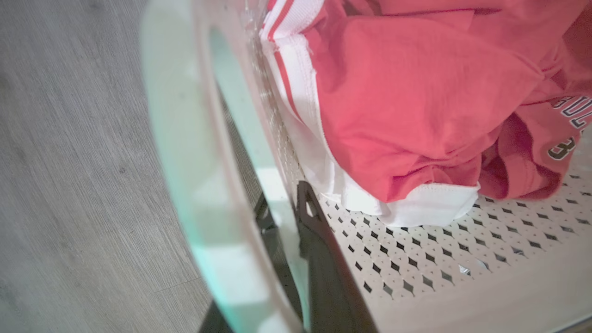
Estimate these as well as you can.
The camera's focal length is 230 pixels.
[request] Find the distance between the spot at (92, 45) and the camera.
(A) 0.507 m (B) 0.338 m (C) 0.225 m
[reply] B
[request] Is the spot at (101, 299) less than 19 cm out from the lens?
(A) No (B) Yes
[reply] A
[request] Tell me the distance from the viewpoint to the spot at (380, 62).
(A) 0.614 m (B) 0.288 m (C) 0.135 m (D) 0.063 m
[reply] C
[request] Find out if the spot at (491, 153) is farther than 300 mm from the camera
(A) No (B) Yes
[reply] A
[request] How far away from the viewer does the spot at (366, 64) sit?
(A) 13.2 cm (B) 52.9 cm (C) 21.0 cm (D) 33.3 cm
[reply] A
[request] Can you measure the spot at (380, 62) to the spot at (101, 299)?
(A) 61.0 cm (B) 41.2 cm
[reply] A
